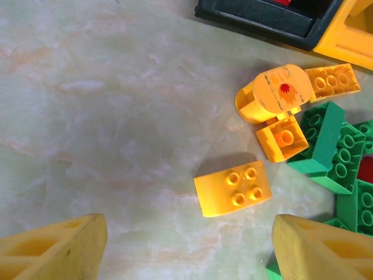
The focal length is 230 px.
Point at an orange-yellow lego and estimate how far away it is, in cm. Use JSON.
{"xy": [233, 188], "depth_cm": 17.5}
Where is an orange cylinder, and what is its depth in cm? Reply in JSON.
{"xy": [274, 93], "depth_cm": 19.1}
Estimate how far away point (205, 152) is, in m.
0.197
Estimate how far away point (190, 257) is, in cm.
17.5
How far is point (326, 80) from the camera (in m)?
0.225
